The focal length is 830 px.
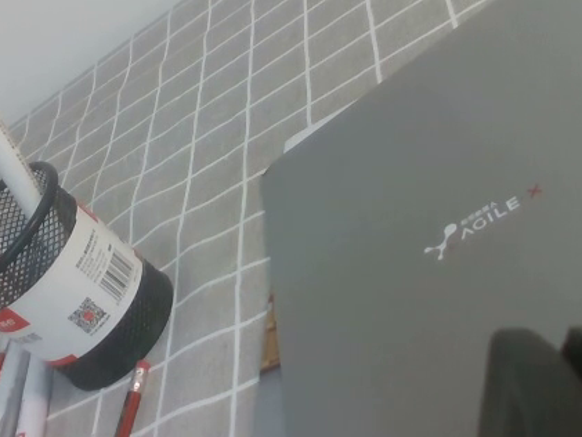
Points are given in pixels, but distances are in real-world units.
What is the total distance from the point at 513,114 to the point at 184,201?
220mm

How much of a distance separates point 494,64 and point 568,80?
4.5cm

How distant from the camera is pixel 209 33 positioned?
26.04 inches

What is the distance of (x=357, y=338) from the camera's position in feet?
1.122

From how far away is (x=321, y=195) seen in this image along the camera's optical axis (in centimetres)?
42.0

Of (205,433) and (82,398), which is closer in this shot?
(205,433)

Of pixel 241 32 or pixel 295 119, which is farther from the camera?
pixel 241 32

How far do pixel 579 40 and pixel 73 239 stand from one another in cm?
24.2

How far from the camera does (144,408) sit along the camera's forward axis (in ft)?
1.342

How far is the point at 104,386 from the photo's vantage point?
0.435 metres

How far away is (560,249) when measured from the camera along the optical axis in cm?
30.8

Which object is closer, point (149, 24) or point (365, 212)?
point (365, 212)

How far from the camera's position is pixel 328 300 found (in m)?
0.369

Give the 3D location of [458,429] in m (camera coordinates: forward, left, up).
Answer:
(0.285, -0.056, -0.071)

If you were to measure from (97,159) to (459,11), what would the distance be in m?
0.298

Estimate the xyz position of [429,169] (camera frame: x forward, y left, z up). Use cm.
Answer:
(38.2, -6.2, 2.2)

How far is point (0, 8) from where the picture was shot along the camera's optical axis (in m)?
0.723

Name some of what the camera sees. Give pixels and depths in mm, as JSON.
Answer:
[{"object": "holder", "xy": [61, 281], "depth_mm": 385}]
